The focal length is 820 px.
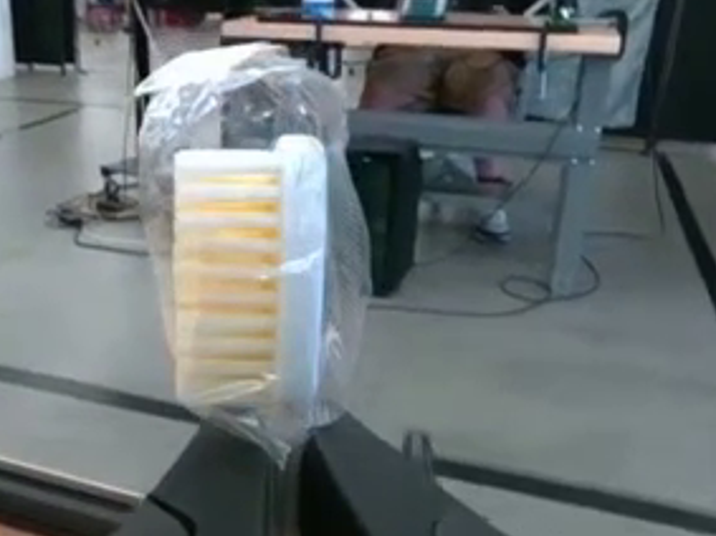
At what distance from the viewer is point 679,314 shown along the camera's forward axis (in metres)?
2.893

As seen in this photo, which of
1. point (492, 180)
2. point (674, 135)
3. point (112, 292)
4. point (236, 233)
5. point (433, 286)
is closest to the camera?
point (236, 233)

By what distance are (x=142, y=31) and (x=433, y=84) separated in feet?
4.049

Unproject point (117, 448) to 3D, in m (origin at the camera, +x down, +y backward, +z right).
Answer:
(0.430, -1.876, -0.569)

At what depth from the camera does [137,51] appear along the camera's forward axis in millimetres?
3530

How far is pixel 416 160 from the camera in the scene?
2861 millimetres

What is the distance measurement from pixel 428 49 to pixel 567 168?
0.696 metres

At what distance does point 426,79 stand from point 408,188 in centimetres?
59.3

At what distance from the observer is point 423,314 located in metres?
2.742

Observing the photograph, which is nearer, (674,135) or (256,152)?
(256,152)

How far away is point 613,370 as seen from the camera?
2.481 m

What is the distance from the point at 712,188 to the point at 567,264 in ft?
5.698

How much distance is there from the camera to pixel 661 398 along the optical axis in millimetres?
2357

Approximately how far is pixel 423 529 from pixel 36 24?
22.465 feet

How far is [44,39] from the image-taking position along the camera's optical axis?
6188mm

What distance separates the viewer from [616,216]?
153.47 inches

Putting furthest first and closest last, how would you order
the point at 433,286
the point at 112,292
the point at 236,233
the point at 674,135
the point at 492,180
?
the point at 674,135, the point at 492,180, the point at 433,286, the point at 112,292, the point at 236,233

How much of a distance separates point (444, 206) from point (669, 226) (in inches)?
38.99

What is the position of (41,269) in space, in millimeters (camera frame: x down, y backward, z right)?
(3, -2857, -1153)

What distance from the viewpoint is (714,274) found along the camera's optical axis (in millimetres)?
3277

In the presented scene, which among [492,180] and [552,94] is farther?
[492,180]

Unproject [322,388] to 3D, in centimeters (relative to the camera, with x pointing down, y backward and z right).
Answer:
(1.2, -8.5, -0.4)

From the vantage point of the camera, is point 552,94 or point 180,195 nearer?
point 180,195
